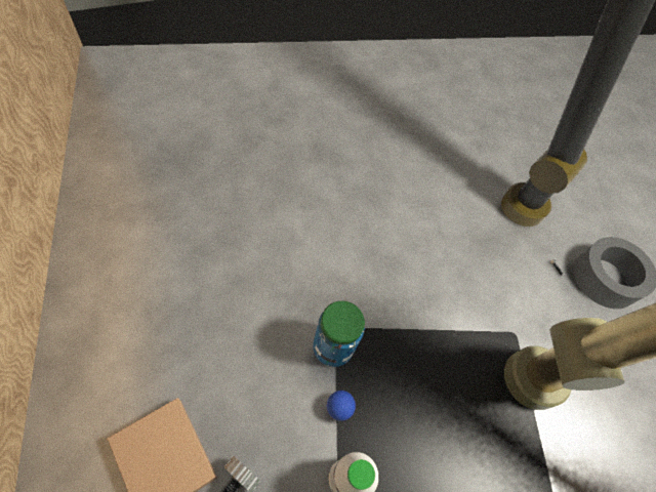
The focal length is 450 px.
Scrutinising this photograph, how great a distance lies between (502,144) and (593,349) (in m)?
0.531

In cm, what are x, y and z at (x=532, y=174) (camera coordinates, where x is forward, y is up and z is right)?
(75.0, 11.9, 34.2)

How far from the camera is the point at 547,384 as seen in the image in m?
0.621

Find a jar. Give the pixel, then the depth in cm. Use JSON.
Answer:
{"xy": [338, 333], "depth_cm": 57.1}

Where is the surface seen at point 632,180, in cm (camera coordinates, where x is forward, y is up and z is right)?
(92.4, 13.4, 62.7)

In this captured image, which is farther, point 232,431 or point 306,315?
point 306,315

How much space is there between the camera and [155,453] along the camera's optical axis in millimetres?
563

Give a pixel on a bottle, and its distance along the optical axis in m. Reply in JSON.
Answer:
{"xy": [354, 474], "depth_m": 0.494}

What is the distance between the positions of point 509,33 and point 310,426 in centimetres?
261.3

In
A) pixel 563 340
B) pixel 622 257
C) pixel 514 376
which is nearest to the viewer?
pixel 563 340

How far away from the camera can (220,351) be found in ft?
2.166

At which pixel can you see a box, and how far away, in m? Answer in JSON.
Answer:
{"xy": [162, 453], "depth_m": 0.564}

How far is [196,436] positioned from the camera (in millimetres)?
582

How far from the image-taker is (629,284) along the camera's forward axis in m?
0.785

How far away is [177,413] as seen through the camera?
1.934 feet

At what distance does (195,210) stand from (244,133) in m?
0.200

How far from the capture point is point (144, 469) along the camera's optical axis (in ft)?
1.814

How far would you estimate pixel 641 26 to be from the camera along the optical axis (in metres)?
0.549

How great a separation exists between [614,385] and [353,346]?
325 mm

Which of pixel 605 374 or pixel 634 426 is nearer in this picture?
pixel 605 374
